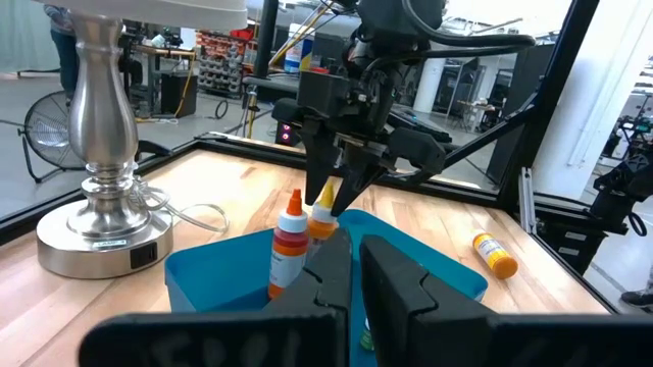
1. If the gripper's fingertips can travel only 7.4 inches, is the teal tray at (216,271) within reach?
No
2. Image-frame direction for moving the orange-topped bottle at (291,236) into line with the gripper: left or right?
Right
